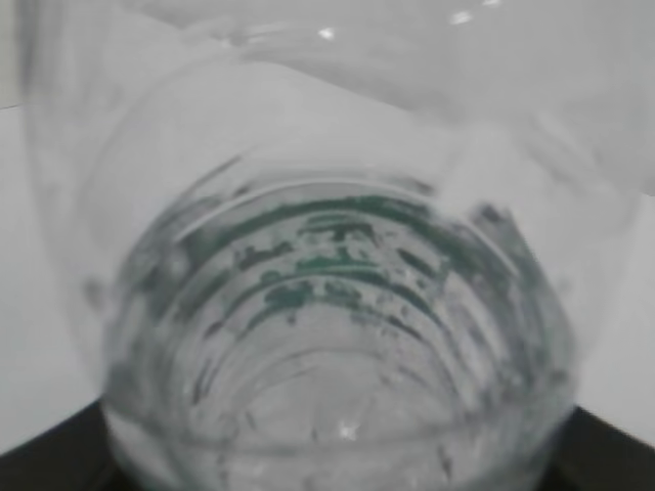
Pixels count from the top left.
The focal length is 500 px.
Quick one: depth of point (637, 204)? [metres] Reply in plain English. It's roughly 0.32 m from the lens.
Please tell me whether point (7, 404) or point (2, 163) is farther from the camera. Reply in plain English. Probably point (2, 163).
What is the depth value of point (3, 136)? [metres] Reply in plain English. Looks like 0.36 m.
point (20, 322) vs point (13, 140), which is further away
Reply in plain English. Point (13, 140) lies farther out.
